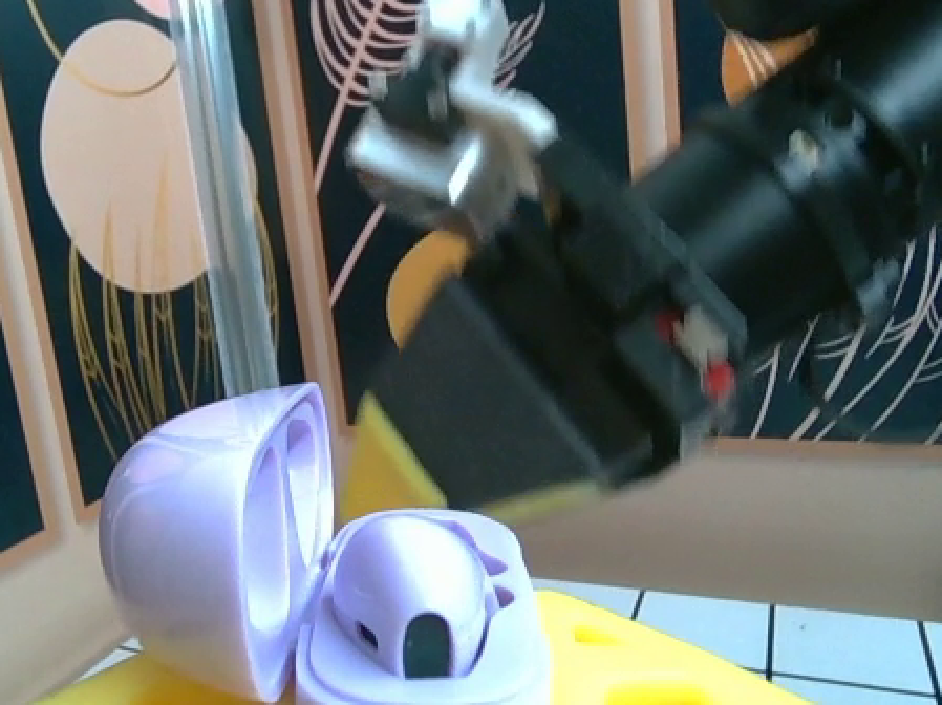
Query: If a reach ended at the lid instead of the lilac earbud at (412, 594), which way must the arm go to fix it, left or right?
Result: right
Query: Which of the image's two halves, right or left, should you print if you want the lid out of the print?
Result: right
